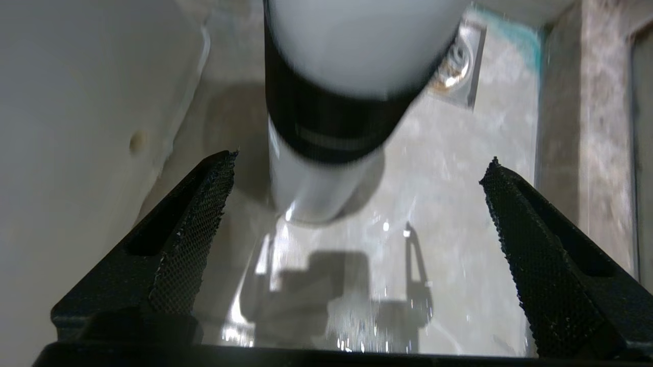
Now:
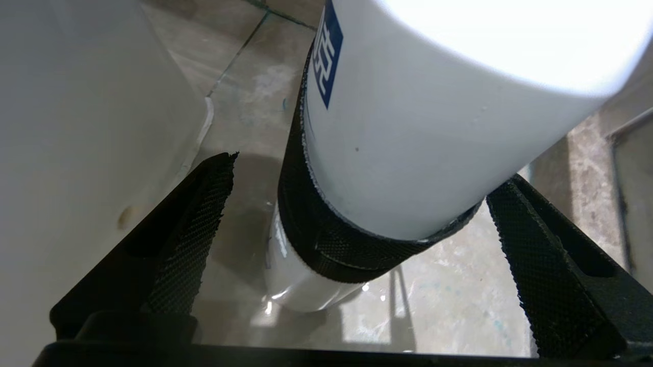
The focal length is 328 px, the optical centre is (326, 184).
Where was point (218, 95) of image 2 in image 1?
[213, 23]
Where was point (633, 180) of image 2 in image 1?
[650, 81]
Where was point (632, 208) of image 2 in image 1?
[644, 110]
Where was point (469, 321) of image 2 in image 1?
[470, 229]
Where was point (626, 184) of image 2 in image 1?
[641, 87]
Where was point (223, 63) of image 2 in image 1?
out of view
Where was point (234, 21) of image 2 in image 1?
out of view
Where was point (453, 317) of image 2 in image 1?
[455, 226]
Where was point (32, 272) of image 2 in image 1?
[56, 189]
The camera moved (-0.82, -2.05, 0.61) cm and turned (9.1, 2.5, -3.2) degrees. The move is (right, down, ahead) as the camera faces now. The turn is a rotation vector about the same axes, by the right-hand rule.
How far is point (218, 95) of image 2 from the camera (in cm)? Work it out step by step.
Same point in image 1: (213, 23)
Lens distortion: small
Corrected for the turn = (213, 23) rotated by (-9.1, -2.5, 3.2) degrees = (212, 76)
Disparity in y = 76 - 95 = -19 px
Pixels from centre = 76 - 184 = -108 px
Depth = (focal length · move down - pixels from centre · move ahead) / disparity = (328 · (-2.05) - (-108) · 0.61) / (-19) = (-672.4 - (-65.88)) / (-19) = -606.52 / (-19) = 31.9 cm
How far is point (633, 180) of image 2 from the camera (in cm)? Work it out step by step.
Same point in image 1: (650, 81)
Lens distortion: too large to triangulate
Depth by eye ≈ 25.3 cm
